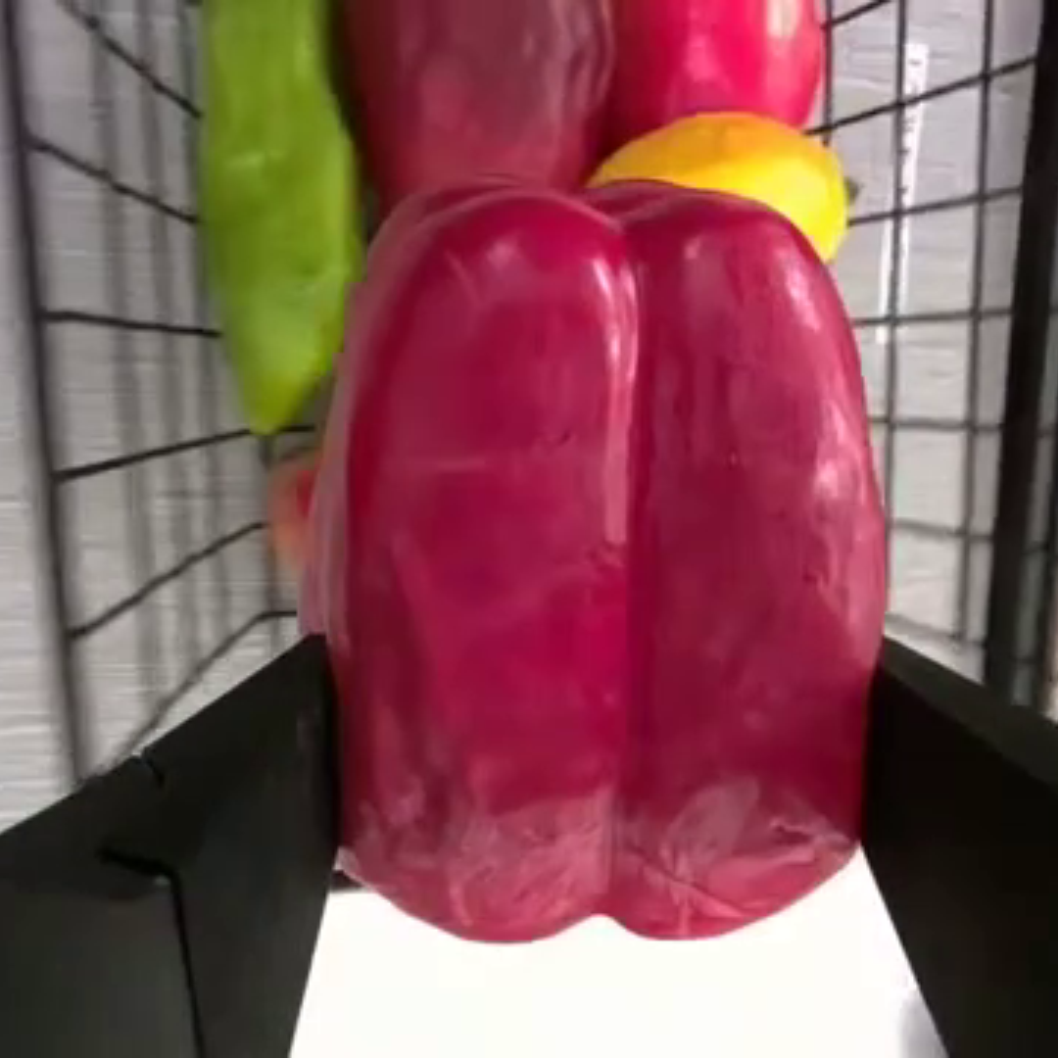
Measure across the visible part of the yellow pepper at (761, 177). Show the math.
Actual size ≈ 5.4 cm
Opposite edges: (642, 138), (845, 206)
Apparent size = √((845 - 642)² + (206 - 138)²) = 214 px
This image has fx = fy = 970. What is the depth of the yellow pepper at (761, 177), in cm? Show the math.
Distance = focal length × actual size / apparent size = 970 × 5.4 / 214 = 24.5 cm
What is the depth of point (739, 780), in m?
0.091
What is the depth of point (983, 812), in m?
0.078
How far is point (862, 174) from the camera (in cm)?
32.4
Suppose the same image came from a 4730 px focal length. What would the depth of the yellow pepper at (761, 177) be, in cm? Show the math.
Distance = focal length × actual size / apparent size = 4730 × 5.4 / 214 = 119.4 cm
